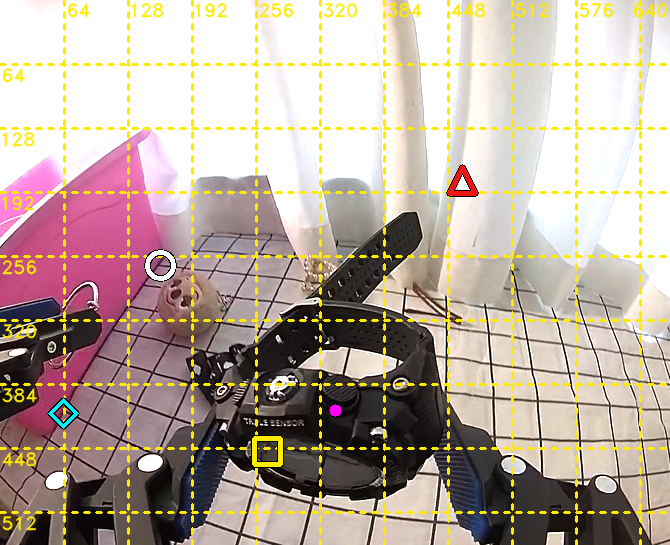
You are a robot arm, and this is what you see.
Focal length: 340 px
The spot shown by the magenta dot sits 7.8 centimetres from the camera.
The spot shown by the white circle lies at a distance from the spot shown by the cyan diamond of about 23.4 centimetres.
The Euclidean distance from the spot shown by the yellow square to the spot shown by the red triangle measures 26.6 centimetres.
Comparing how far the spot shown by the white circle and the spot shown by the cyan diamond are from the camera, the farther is the spot shown by the white circle.
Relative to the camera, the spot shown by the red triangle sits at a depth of 27.5 centimetres.
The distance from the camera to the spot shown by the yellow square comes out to 8.4 centimetres.
